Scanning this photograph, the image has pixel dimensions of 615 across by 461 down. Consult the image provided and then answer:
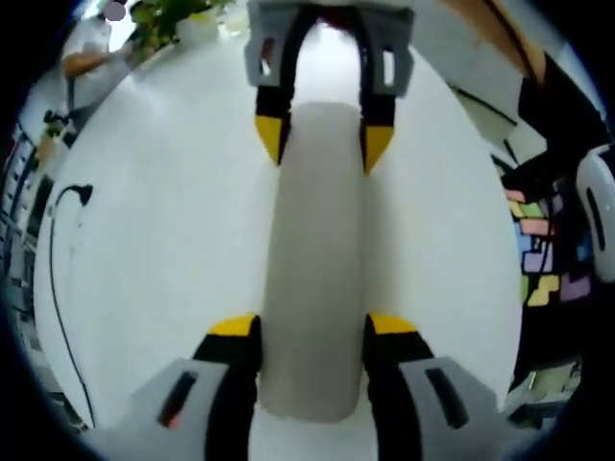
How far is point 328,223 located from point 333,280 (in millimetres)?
32

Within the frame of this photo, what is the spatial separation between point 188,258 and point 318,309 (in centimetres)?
10.9

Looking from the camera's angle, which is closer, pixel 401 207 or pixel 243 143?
pixel 401 207

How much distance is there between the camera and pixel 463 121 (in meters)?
0.201

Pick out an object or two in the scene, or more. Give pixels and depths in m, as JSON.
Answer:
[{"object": "closed grey cutlery case", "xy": [315, 259], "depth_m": 0.104}]

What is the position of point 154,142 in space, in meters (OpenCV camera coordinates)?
(-0.215, -0.115, 0.188)

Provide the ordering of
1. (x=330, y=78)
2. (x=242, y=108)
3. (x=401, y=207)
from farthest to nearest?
(x=330, y=78) → (x=242, y=108) → (x=401, y=207)

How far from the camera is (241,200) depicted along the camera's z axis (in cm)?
15.2

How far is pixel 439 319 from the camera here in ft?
0.385

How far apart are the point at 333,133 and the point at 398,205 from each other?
7.5cm

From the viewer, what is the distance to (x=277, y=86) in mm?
109

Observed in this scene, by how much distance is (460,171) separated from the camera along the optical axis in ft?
0.543

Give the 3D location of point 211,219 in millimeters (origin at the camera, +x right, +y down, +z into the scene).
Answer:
(-82, -7, 146)

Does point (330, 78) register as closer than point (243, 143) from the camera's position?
No

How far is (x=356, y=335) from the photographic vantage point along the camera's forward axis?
9.1 cm

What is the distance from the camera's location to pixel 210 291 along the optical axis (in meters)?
0.126

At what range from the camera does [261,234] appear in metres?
0.142

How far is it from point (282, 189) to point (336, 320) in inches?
3.23
